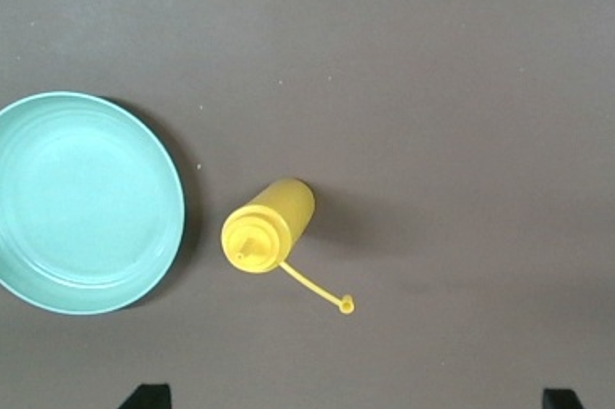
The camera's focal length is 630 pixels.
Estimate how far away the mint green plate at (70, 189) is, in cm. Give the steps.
Real span ≈ 19.7 cm
Edge pixels: (71, 93), (71, 313)
Span in pixels = 313 - 93 = 220 px
Distance = focal length * real span / span in pixels = 630 * 19.7 / 220 = 56.4 cm
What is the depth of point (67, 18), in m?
0.547
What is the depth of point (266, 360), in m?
0.589
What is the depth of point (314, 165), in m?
0.560
